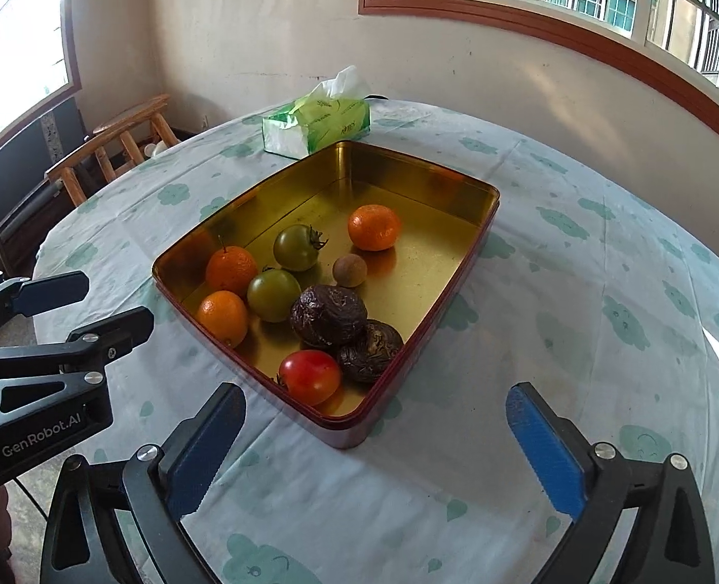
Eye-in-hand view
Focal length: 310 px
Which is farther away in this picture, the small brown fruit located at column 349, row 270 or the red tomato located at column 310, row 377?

small brown fruit

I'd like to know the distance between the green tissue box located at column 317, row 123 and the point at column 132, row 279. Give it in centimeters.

28.0

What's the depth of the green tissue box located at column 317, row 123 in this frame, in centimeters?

34.9

